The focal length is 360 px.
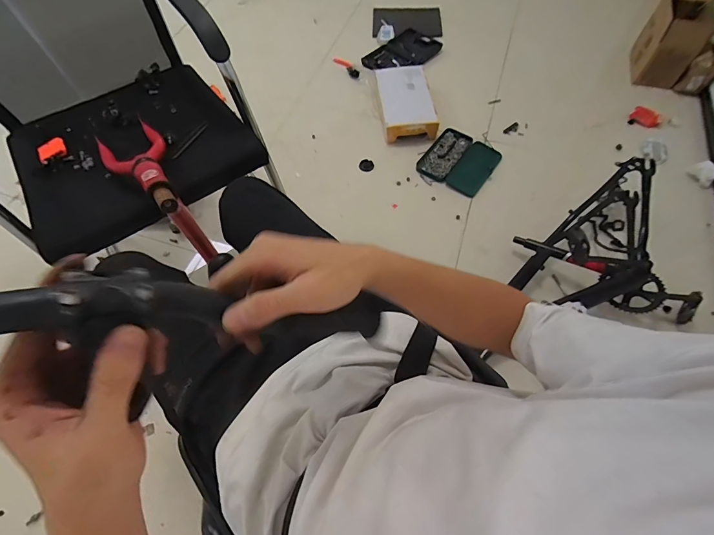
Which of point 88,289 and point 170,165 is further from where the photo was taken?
point 170,165

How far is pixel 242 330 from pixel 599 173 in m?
1.591

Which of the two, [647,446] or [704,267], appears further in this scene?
[704,267]

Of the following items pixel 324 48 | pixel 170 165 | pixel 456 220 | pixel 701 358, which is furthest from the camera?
pixel 324 48

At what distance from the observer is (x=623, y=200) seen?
1.175 m

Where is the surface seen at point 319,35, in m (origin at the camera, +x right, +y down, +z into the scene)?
(-0.174, -1.086, 1.702)

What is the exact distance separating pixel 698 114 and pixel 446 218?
1063mm

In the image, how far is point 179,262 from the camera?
121.0 centimetres

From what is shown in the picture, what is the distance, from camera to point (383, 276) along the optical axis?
0.999 feet

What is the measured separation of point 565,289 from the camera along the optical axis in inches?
44.37

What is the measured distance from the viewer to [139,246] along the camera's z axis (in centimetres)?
120.1

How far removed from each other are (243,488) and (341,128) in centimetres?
132.3

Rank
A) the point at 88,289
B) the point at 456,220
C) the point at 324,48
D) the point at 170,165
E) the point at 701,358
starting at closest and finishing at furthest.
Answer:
the point at 88,289
the point at 701,358
the point at 170,165
the point at 456,220
the point at 324,48

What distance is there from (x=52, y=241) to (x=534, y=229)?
1318 millimetres

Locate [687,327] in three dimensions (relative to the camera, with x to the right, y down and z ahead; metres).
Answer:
(0.980, 0.177, 1.078)

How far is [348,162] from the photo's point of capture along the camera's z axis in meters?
1.368

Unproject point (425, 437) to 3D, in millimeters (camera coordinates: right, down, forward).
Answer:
(62, 153, 327)

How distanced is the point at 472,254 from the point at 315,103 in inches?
35.09

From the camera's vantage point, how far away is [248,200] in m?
0.667

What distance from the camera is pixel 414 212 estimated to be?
1277 millimetres

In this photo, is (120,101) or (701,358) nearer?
(701,358)

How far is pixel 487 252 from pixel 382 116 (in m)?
0.675

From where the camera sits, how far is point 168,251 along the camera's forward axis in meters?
1.202
